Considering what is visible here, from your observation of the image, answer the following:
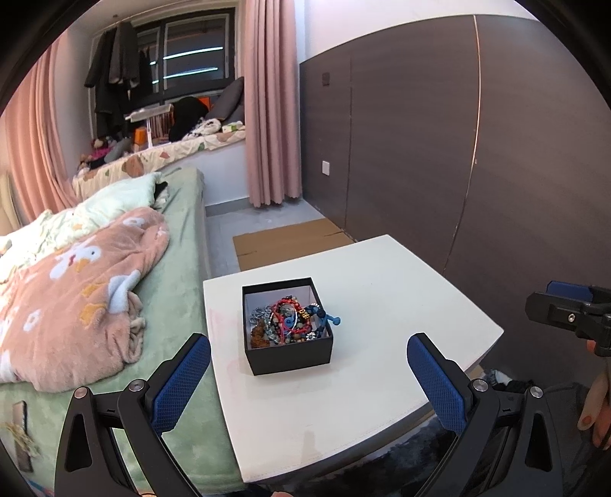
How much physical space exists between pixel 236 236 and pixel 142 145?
3.693 ft

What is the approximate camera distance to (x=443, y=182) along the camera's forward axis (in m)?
0.710

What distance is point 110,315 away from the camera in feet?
0.951

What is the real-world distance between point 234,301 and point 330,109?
4.384 feet

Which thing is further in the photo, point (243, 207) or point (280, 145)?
point (243, 207)

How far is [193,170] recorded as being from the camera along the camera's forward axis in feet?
4.353

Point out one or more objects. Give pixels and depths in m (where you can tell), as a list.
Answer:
- bed (179, 267): 0.488 m
- white table (382, 306): 0.382 m
- black open box (290, 351): 0.263 m
- pink blanket (76, 298)
- dark panelled wall (458, 152): 0.604 m

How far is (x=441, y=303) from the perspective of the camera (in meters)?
0.372

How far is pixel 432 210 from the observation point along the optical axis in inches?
31.39

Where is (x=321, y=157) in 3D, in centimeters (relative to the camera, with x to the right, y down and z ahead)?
(9.9, -74.8, 150.4)

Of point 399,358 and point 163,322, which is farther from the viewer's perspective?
point 163,322

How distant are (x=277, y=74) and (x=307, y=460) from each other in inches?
74.50

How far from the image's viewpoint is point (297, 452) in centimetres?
19.6

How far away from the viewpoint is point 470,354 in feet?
0.909

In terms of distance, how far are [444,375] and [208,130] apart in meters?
2.008

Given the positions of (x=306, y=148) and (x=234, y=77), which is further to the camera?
(x=234, y=77)

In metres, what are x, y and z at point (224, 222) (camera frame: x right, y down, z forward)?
(-0.633, -0.331, 1.698)

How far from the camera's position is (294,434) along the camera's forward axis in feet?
0.705
